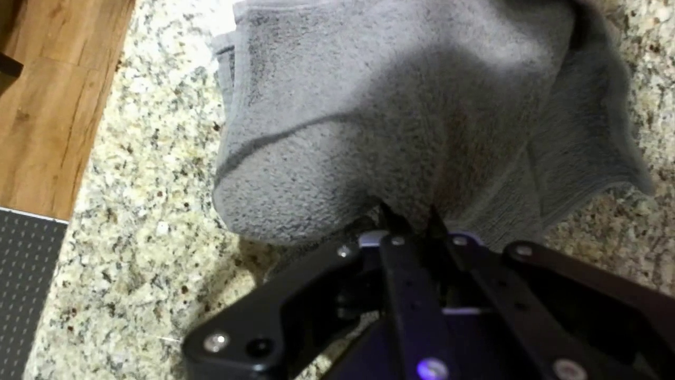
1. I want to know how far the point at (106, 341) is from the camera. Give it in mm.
271
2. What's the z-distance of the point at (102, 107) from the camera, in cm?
105.6
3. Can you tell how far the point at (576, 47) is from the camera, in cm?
24.8
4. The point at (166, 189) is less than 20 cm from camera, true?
No
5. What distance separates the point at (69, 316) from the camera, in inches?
10.6
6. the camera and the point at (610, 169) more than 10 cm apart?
Yes
